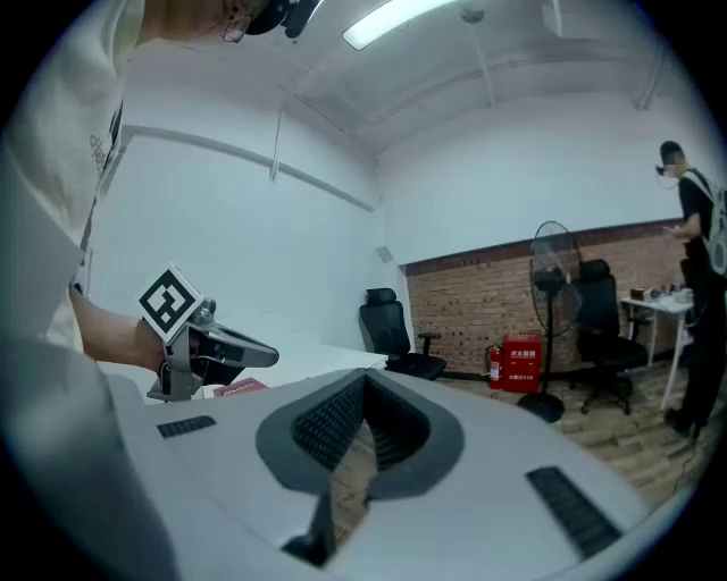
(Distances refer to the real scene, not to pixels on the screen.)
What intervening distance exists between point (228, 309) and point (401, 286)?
1699 millimetres

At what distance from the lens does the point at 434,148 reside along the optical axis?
1.617m

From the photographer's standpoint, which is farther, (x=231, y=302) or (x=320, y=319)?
(x=320, y=319)

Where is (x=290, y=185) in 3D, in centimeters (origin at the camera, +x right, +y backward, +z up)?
(-57.0, -114.2, 79.8)

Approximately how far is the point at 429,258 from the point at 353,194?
1.044m

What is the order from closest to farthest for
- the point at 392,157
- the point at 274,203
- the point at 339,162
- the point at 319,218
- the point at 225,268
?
1. the point at 225,268
2. the point at 274,203
3. the point at 319,218
4. the point at 339,162
5. the point at 392,157

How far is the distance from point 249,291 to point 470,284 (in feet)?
6.284

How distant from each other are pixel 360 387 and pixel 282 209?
4.296 feet

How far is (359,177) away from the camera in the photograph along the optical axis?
5.816 ft

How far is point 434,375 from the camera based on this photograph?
1.193 m

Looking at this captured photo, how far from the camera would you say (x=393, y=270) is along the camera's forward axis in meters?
1.982

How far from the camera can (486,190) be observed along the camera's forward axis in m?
1.341

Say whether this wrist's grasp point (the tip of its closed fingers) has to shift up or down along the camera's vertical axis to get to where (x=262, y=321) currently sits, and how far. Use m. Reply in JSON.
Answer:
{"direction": "down", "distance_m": 0.139}

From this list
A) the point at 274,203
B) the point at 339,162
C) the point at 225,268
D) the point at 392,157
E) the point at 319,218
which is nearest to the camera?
the point at 225,268

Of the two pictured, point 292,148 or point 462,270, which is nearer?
point 292,148

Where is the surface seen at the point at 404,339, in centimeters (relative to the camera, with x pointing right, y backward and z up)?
(40.0, -164.7, -50.1)

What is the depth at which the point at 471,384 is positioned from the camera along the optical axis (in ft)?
4.941

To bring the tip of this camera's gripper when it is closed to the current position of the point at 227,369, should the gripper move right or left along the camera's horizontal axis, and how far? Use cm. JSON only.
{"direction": "left", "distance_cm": 17.8}

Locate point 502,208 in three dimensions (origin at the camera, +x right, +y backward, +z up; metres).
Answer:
(1.292, -1.269, 0.763)

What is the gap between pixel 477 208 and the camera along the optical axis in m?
1.416

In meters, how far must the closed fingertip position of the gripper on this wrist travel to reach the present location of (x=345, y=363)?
0.728

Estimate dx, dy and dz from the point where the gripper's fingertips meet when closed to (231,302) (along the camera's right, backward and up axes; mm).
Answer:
(-719, -692, -17)

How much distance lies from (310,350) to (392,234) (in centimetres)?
157.0

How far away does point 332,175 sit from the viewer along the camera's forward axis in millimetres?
1434

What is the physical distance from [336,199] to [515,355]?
7.196 feet

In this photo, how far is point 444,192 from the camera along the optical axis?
1.600 meters
